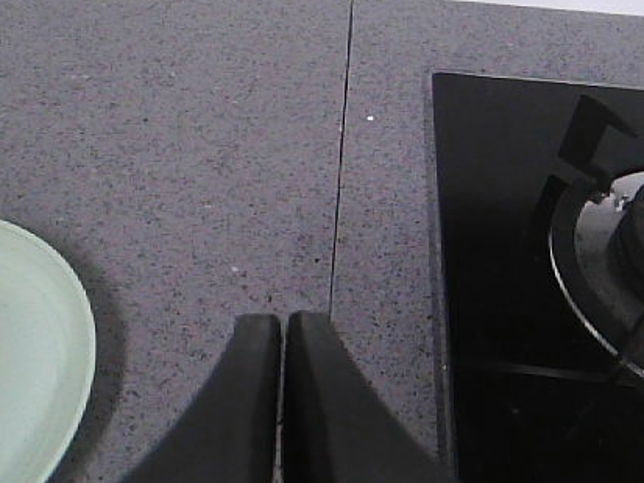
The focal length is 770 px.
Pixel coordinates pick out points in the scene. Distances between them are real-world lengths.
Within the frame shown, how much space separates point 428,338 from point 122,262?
0.168m

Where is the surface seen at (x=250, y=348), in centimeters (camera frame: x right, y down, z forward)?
(-1.0, 1.4, 10.4)

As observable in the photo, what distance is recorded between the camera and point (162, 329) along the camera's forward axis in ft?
1.280

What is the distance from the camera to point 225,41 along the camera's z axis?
0.565 m

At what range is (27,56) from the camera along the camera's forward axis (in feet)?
1.773

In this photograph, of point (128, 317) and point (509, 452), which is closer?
point (509, 452)

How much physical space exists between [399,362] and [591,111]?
19.3 cm

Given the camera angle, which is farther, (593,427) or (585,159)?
(585,159)

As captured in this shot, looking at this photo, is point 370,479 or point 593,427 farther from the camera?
point 593,427

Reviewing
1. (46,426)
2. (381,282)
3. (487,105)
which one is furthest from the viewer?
(487,105)

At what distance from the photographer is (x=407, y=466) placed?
0.259 feet

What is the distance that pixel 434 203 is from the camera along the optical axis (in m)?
0.462

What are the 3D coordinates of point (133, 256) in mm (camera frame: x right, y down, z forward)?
(-104, 8, 422)

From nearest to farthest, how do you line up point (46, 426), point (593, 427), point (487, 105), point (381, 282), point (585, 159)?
point (46, 426) → point (593, 427) → point (381, 282) → point (585, 159) → point (487, 105)

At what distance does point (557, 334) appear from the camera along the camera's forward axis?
0.405 metres

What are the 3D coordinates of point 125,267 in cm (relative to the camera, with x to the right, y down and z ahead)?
(-10.7, 1.4, 41.7)

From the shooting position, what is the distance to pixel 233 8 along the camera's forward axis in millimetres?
594

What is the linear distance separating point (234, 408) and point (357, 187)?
38.3cm

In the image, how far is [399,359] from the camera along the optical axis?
0.384 metres

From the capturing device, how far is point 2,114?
1.634 feet

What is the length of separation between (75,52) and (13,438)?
310mm

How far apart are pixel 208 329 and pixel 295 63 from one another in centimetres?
24.0

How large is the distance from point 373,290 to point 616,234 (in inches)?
5.57
